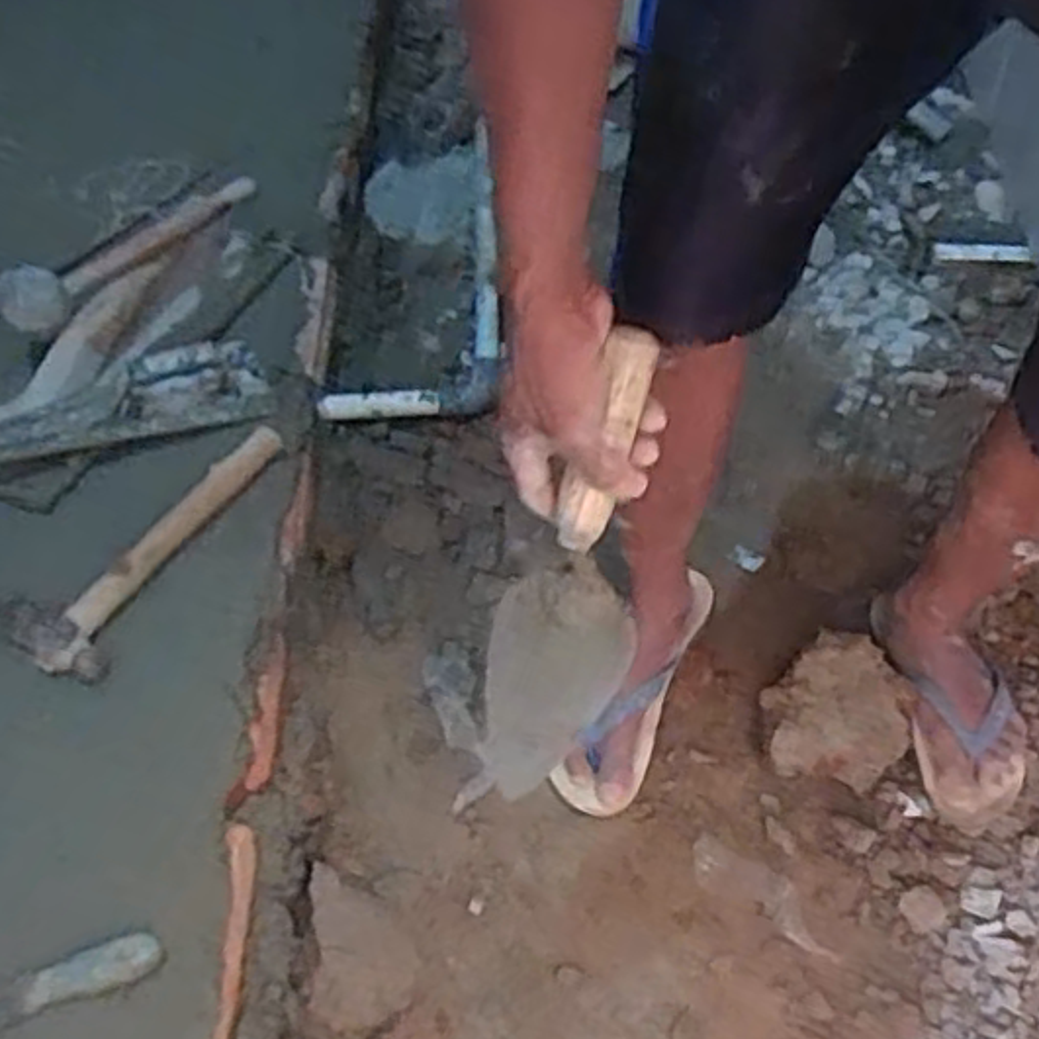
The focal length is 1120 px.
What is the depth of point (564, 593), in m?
0.653
